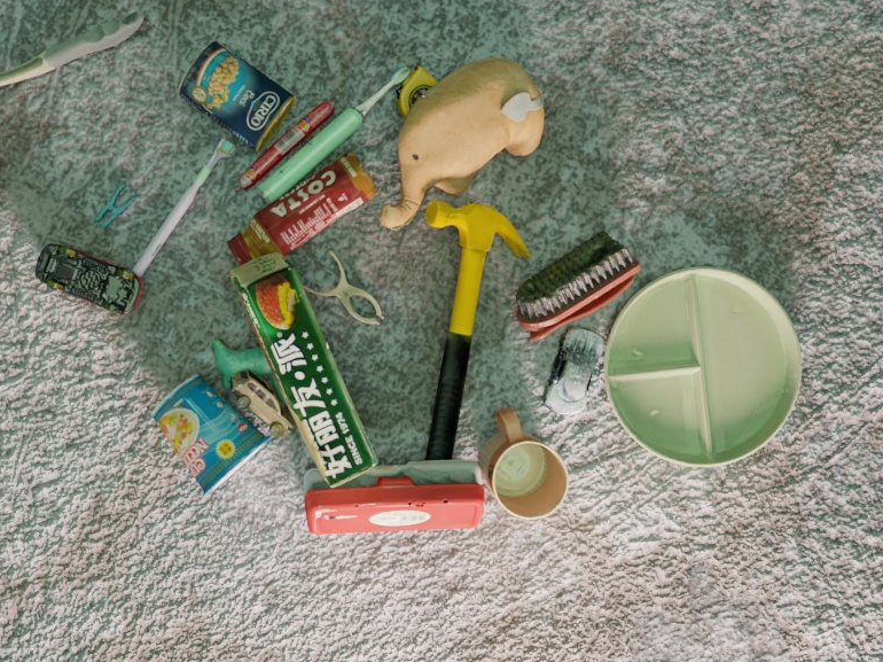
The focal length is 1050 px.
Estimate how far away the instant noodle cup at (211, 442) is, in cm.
116.8
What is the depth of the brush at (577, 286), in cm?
118.9
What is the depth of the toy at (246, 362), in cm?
119.5
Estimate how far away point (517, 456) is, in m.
1.127
